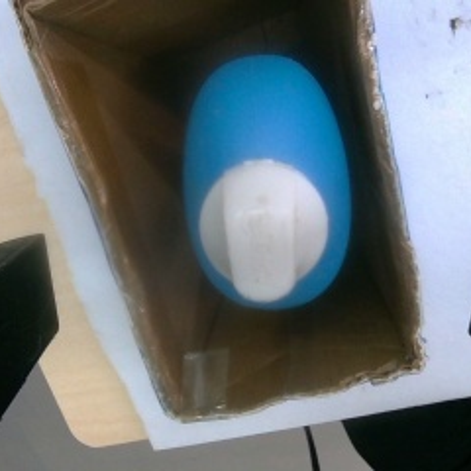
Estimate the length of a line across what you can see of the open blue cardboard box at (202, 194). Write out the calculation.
Real size ≈ 9.7 cm
Edges: (95, 213), (393, 162)
Size in the image = √((393 − 95)² + (213 − 162)²) = 302 px
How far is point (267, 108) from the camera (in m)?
0.126
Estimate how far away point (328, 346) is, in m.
0.176
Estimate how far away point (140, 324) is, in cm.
15.4
